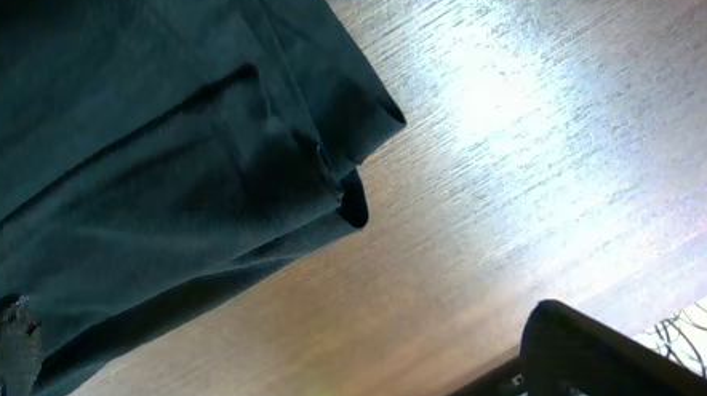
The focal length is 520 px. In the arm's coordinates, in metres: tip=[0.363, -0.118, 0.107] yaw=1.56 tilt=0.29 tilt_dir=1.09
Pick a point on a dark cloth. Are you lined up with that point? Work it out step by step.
Dark cloth: pixel (98, 166)
Spot straight below the gripper: (203, 70)
Offset right in the picture ≈ -0.043 m
Offset up in the picture ≈ -0.035 m
Picture right, in the arm's axes = (cos(yaw), sin(yaw)) = (cos(1.56), sin(1.56)) = (0.011, 1.000)
Picture up, in the arm's axes = (-sin(yaw), cos(yaw)) = (-1.000, 0.011)
Move = offset right * picture right + offset up * picture up = -0.043 * (0.011, 1.000) + (-0.035) * (-1.000, 0.011) = (0.035, -0.043) m
New position = tip + move = (0.363, -0.118) + (0.035, -0.043) = (0.398, -0.161) m
Length of the move = sqrt(0.035^2 + (-0.043)^2) = 0.055 m
Lined up (within 0.02 m)? 0.055 >= 0.02, so no
